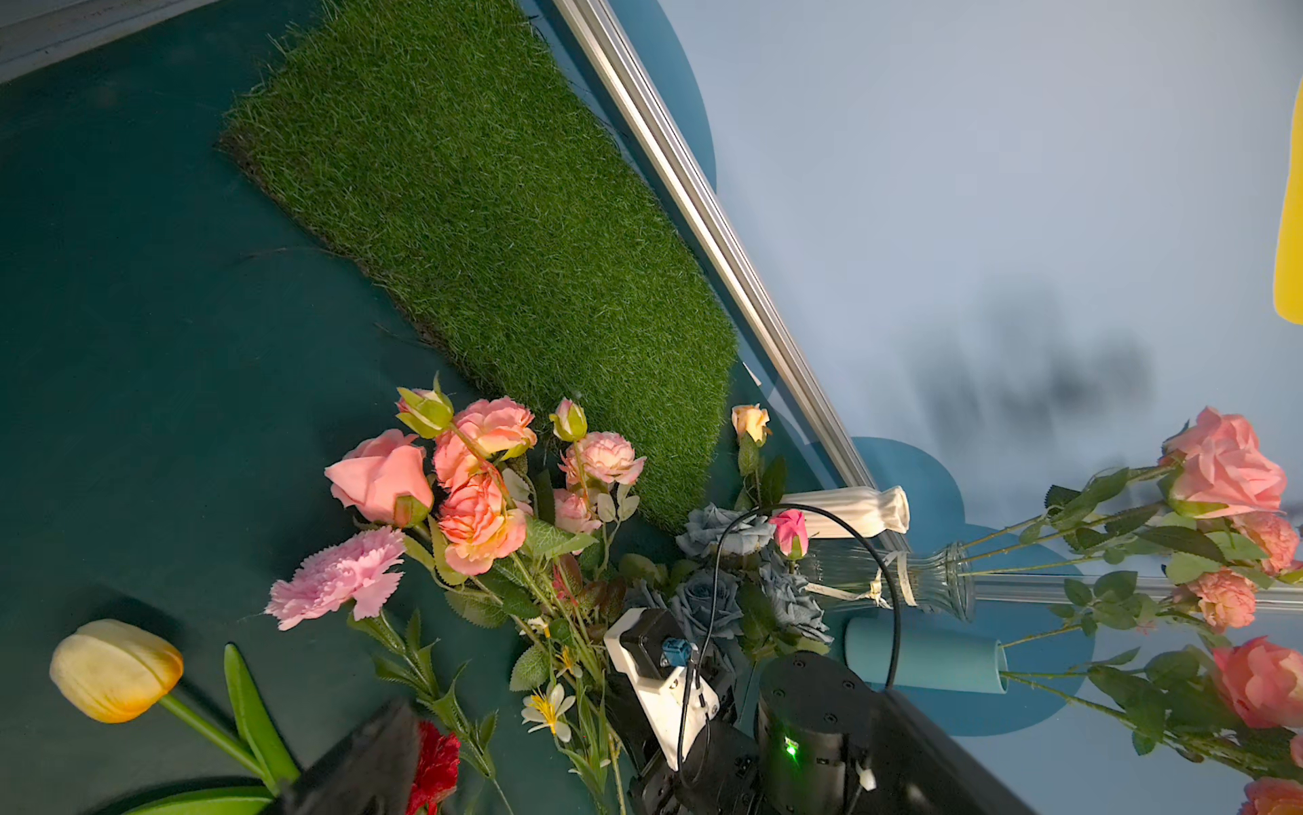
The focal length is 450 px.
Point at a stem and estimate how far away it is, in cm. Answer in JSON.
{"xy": [210, 731], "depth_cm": 23.1}
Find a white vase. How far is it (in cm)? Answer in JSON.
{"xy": [875, 511], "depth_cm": 52.2}
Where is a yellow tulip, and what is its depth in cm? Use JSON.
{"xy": [115, 669], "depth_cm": 20.2}
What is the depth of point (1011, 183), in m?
0.408
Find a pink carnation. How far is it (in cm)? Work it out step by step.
Location: (604, 454)
Edge pixels: (602, 432), (604, 483)
Size in the image = √((604 − 602)² + (483 − 432)²) = 51 px
Physical size ≈ 3.9 cm
Depth = focal length × physical size ÷ size in the image = 450 × 3.9 ÷ 51 = 34.4 cm
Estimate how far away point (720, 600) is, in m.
0.425
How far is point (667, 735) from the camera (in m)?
0.293
